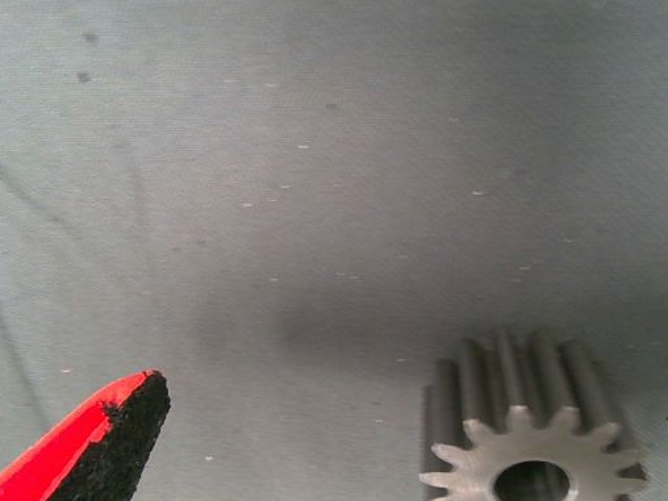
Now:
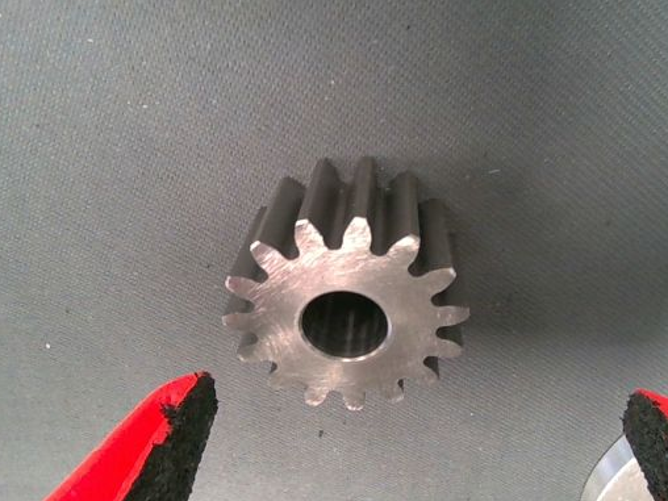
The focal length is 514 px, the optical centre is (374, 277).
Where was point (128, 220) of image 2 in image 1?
[313, 362]
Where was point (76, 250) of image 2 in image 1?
[259, 383]
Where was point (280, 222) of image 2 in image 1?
[481, 392]
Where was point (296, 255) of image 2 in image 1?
[504, 429]
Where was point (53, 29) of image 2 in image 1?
[290, 215]
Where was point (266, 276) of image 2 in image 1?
[471, 443]
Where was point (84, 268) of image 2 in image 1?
[262, 398]
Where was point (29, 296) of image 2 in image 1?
[204, 417]
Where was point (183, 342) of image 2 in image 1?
[336, 463]
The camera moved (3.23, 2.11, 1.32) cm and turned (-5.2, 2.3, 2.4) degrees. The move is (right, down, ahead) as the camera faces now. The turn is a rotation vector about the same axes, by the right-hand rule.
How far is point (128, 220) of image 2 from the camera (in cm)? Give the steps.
Match in image 1: (313, 362)
Lens distortion: small
Without the rotation = (313, 362) rotated by (5.2, -2.3, -2.4) degrees = (295, 318)
Disparity in x = 295 − 128 = 167 px
Pixels from centre = 295 − 374 = -79 px
Depth = (focal length × move right − pixels from centre × move ahead) ÷ disparity = (514 × 3.23 − (-79) × 1.32) ÷ 167 = (1660.22 − (-104.28)) ÷ 167 = 1764.5 ÷ 167 = 10.6 cm
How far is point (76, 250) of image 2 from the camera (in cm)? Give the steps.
Match in image 1: (259, 383)
Lens distortion: small
Without the rotation = (259, 383) rotated by (5.2, -2.3, -2.4) degrees = (243, 341)
Disparity in x = 243 − 76 = 167 px
Pixels from centre = 243 − 374 = -131 px
Depth = (focal length × move right − pixels from centre × move ahead) ÷ disparity = (514 × 3.23 − (-131) × 1.32) ÷ 167 = (1660.22 − (-172.92)) ÷ 167 = 1833.14 ÷ 167 = 11.0 cm
